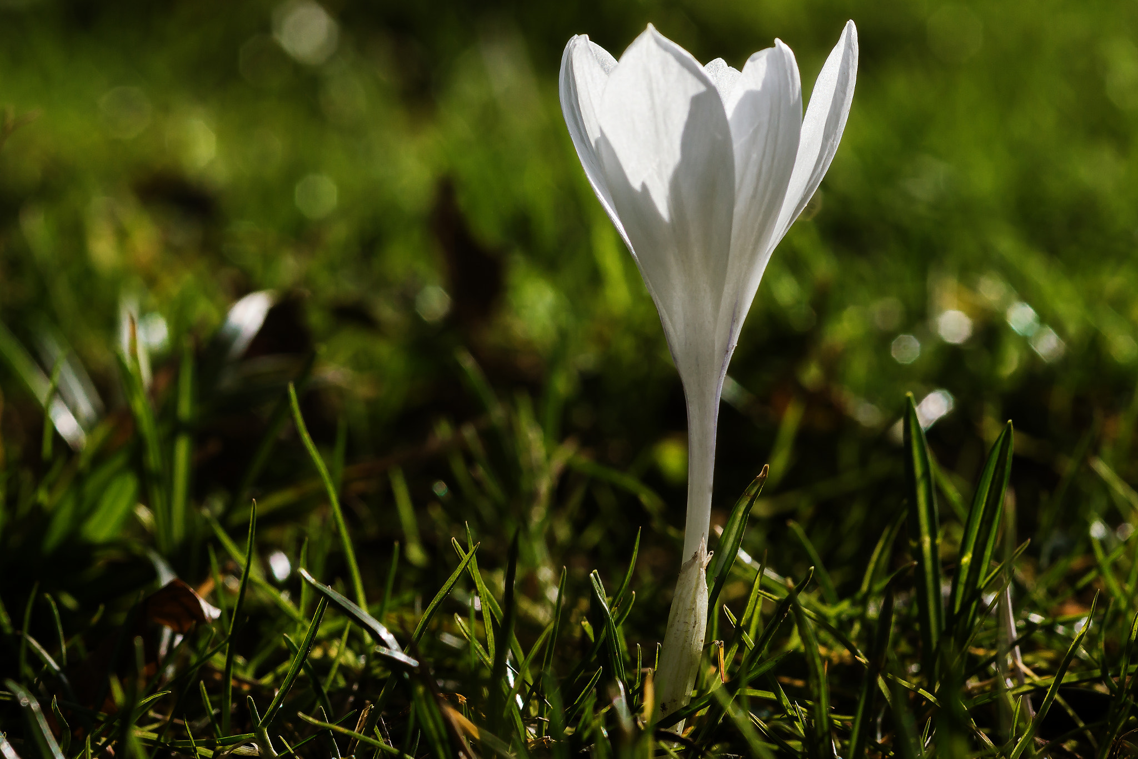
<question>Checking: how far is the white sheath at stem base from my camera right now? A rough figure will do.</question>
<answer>18 cm</answer>
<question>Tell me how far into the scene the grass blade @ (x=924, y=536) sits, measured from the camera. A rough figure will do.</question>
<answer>20 cm</answer>
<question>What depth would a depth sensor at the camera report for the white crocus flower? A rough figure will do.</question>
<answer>18 cm</answer>
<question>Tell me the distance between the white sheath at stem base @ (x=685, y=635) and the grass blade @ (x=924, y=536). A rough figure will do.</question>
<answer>4 cm</answer>
